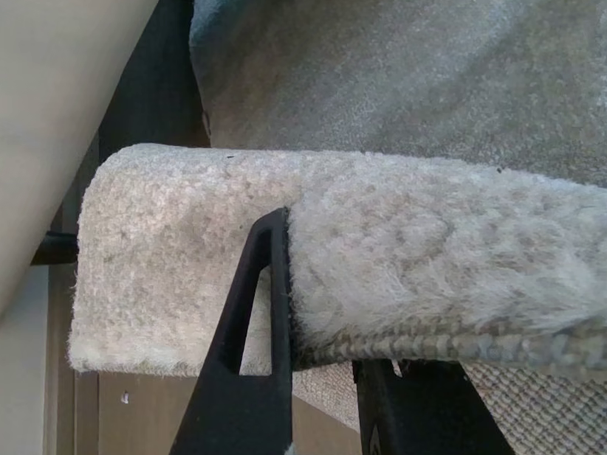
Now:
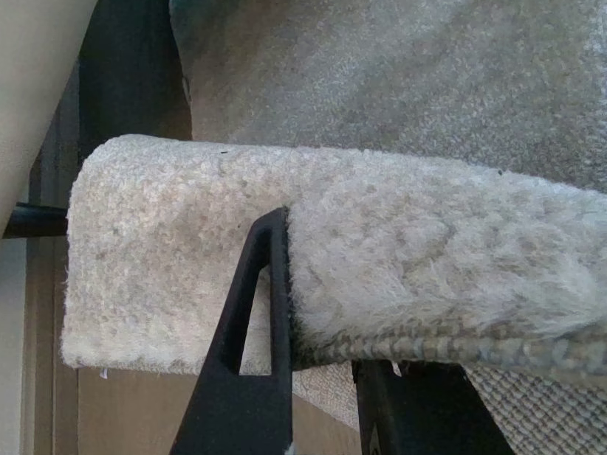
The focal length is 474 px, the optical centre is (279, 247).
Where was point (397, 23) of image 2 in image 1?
[413, 71]
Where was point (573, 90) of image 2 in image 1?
[586, 144]
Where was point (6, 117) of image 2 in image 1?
[40, 162]
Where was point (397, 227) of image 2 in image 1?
moved
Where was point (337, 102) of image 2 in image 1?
[356, 144]
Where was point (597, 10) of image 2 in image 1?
out of view
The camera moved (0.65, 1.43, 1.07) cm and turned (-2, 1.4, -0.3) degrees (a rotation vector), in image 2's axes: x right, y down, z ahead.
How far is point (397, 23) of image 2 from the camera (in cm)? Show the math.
Same point in image 1: (413, 71)
Lens distortion: small
With the camera's turn undone = (413, 71) rotated by (2, -1.4, 0.3) degrees = (403, 54)
Disparity in y = 54 - 23 = 31 px
Pixels from centre = 54 - 247 = -193 px
Depth = (focal length × move down - pixels from centre × move ahead) / disparity = (474 × 1.43 - (-193) × 1.07) / 31 = (677.82 - (-206.51)) / 31 = 884.33 / 31 = 28.5 cm
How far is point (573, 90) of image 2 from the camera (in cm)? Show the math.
Same point in image 1: (586, 144)
Lens distortion: small
With the camera's turn undone = (586, 144) rotated by (2, -1.4, 0.3) degrees = (573, 130)
Disparity in y = 130 - 90 = 40 px
Pixels from centre = 130 - 247 = -117 px
Depth = (focal length × move down - pixels from centre × move ahead) / disparity = (474 × 1.43 - (-117) × 1.07) / 40 = (677.82 - (-125.19)) / 40 = 803.01 / 40 = 20.1 cm
